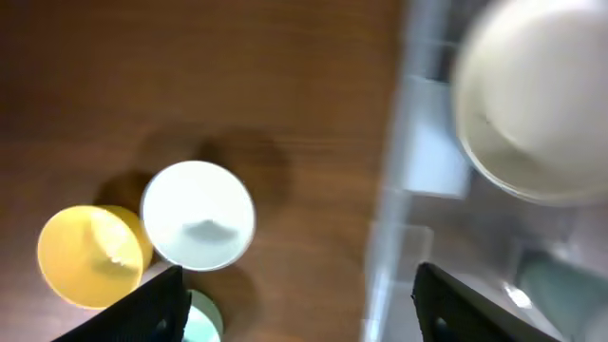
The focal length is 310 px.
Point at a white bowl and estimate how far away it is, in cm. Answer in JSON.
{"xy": [197, 204], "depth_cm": 36.6}
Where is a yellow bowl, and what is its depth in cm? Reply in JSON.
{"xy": [93, 243], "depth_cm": 37.9}
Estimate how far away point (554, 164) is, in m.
0.319
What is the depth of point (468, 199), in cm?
35.5
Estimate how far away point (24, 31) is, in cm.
35.1
